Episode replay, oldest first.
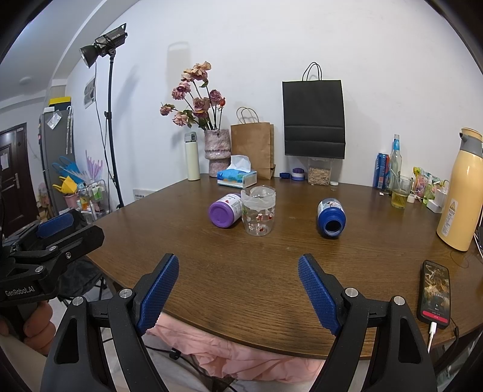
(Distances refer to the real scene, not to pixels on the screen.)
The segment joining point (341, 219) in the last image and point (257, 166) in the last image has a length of 56.3cm.
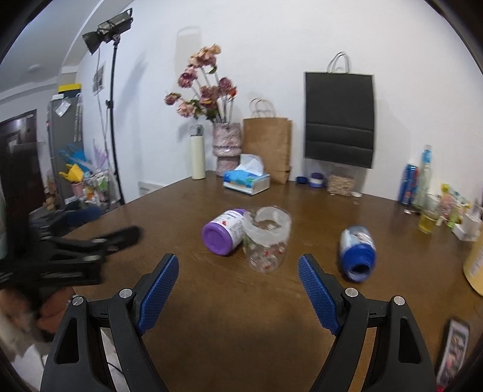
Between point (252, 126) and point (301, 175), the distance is 29.8cm.
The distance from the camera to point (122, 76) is 104.3cm.
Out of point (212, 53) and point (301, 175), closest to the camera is point (212, 53).
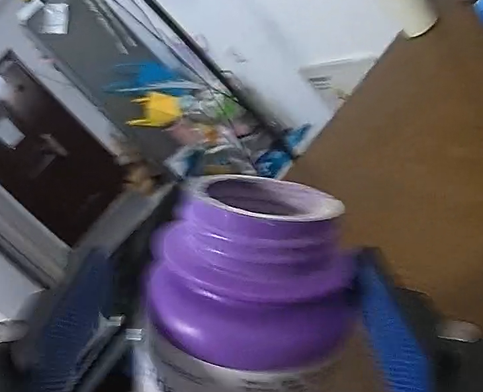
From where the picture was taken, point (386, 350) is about 8.7cm away.
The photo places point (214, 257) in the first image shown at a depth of 32.6cm.
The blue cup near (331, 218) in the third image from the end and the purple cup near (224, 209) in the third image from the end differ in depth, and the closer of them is the blue cup.
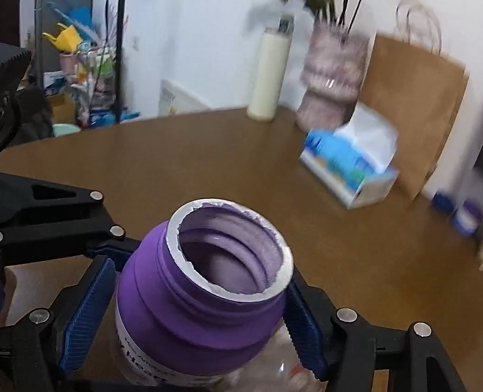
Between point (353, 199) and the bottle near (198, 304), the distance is 35.6cm.
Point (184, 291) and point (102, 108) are 181.8cm apart.
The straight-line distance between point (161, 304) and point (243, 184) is 31.3cm.
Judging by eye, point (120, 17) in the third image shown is 244.9cm from the camera.
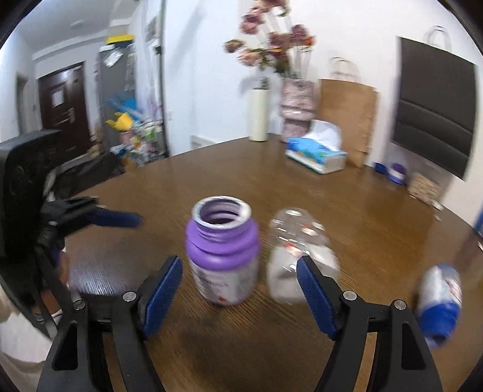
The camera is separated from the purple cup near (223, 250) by 13.2cm.
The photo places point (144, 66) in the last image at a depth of 164.0cm.
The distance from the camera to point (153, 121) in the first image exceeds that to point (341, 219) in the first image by 74.6cm.
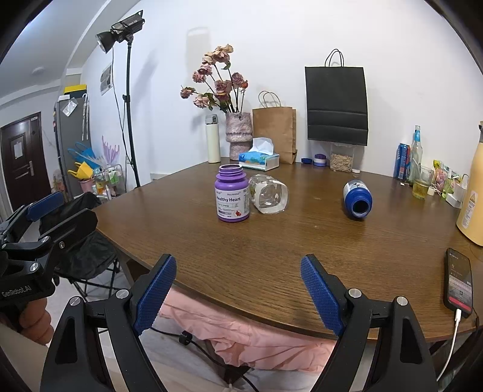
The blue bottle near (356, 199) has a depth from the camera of 30.3cm.
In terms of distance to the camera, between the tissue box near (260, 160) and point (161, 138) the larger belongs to point (161, 138).
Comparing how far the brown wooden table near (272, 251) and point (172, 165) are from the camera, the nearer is the brown wooden table near (272, 251).
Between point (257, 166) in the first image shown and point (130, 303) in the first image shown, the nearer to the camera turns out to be point (130, 303) in the first image shown.
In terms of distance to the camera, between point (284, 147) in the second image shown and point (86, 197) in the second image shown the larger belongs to point (86, 197) in the second image shown.
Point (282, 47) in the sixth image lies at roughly 63.5cm from the camera.
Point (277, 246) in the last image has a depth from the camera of 27.2cm.
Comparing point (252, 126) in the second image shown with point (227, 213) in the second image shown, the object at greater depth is point (252, 126) in the second image shown.
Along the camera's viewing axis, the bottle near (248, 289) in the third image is 9.4cm out.
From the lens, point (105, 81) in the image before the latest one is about 166.6cm away.
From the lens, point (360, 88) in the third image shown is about 57.6cm away.
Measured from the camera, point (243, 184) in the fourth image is 38.6cm away.
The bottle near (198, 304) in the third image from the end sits 7.2cm from the camera.
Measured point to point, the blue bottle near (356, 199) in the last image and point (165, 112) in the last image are 127.3cm apart.
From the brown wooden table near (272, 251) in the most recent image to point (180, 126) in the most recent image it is 112.7cm.
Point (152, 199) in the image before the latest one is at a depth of 33.3cm.
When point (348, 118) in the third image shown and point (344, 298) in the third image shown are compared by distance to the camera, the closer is point (344, 298) in the third image shown.
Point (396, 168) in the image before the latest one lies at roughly 45.1cm from the camera.
